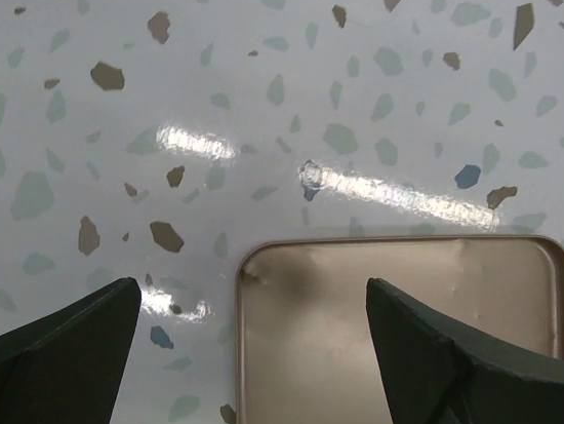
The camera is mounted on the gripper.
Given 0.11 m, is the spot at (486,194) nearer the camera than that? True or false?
false
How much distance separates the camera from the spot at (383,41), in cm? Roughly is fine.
That's 22 cm.
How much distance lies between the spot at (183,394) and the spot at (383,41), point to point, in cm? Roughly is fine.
Best guess: 22 cm.
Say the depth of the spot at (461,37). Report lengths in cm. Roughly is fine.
It's about 22 cm away.
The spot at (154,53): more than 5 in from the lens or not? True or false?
true
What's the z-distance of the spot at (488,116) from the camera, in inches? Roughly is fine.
Approximately 9 in.
